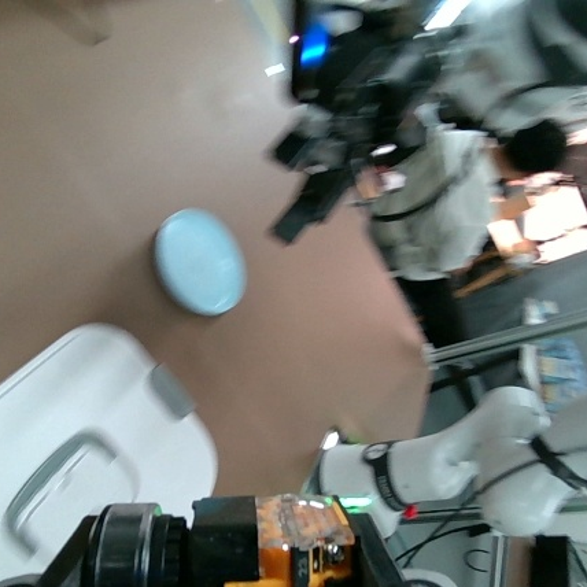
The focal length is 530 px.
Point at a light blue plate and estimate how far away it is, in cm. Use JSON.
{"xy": [199, 259], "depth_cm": 94.1}
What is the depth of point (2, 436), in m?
0.452
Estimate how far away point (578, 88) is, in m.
0.429
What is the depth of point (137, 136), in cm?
91.9
